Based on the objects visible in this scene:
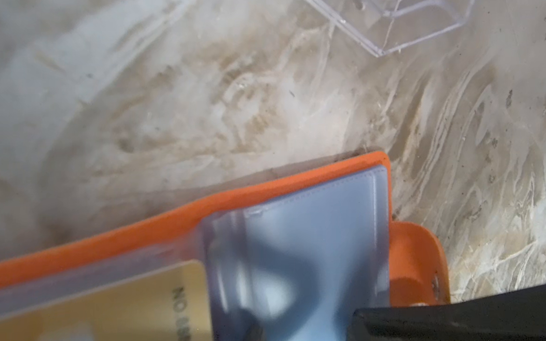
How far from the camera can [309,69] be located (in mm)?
101

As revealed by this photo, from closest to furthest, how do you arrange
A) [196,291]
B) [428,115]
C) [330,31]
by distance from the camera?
[196,291] → [330,31] → [428,115]

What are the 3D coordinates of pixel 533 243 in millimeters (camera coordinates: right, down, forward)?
(190, 50, 211)

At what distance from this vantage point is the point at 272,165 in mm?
100

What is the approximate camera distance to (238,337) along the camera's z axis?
0.095 m

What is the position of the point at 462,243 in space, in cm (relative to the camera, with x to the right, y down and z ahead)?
(10.4, 3.8, 16.2)

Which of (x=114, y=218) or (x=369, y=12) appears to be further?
(x=369, y=12)

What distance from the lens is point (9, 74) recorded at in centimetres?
6.9

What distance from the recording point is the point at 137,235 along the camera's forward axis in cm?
8.0

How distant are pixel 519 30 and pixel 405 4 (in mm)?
98

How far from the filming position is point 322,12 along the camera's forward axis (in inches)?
3.94

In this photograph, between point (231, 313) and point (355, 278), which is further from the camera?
point (355, 278)

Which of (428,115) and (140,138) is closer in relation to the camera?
(140,138)

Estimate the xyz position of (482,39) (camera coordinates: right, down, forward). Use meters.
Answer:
(0.104, -0.061, 0.145)

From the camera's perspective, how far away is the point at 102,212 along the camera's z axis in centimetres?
8.0

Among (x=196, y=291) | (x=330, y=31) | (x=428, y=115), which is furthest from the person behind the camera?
(x=428, y=115)

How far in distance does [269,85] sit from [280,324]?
0.071 m

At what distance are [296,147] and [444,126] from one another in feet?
0.271

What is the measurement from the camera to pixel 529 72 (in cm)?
17.3

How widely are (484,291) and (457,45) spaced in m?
0.141

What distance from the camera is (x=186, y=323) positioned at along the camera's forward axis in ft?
0.254

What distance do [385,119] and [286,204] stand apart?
55 millimetres

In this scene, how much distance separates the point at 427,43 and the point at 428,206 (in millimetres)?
69
